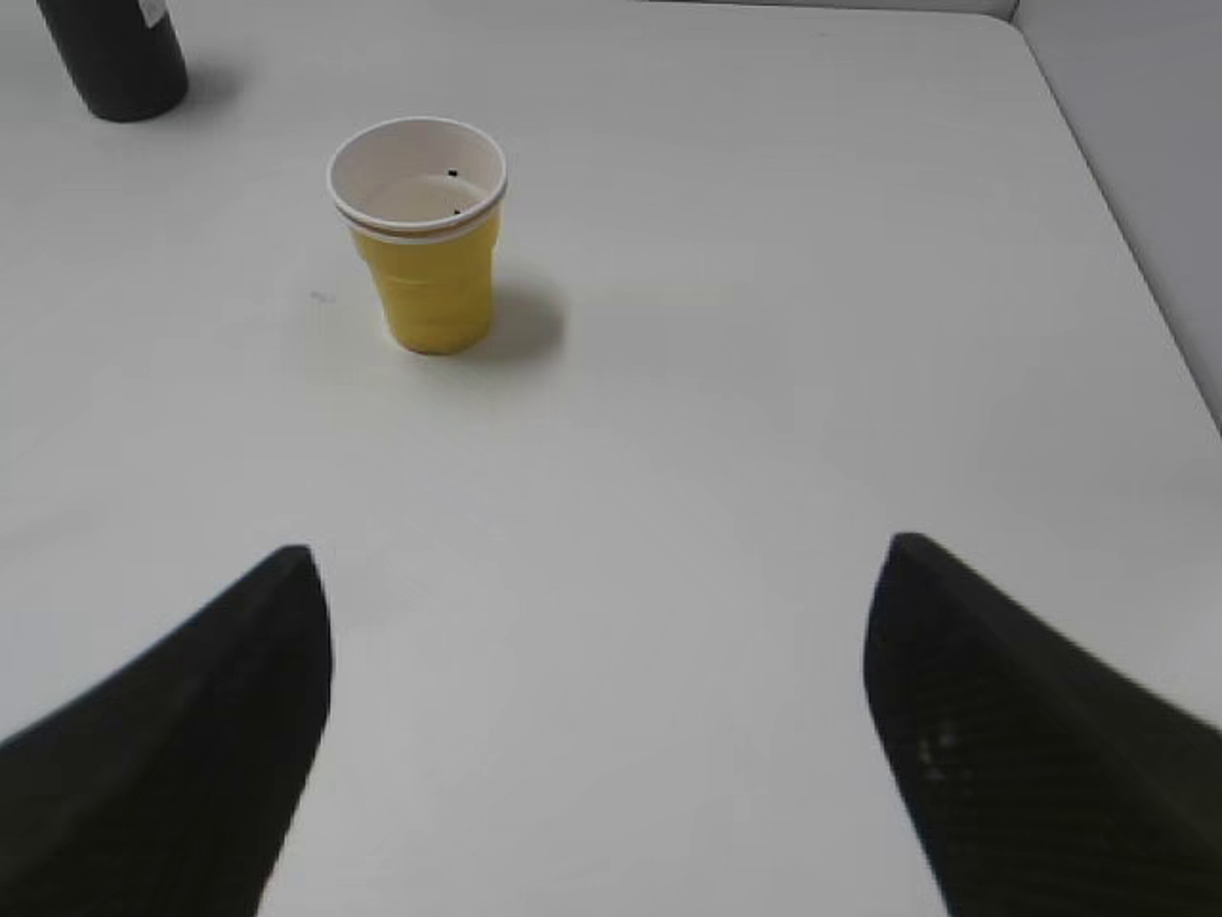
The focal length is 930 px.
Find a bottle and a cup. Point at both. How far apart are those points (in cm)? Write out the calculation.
Bottle: pixel (121, 52), depth: about 48.3 cm
Cup: pixel (417, 186), depth: about 40.7 cm
Offset in the image plane: about 18.8 cm
Depth offset = 48.3 - 40.7 = 7.6 cm
Distance = sqrt(offset in the image plane^2 + depth offset^2) = sqrt(18.8^2 + 7.6^2) = 20.3 cm
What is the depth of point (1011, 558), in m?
0.365
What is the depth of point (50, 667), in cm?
32.9
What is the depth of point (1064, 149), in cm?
52.5
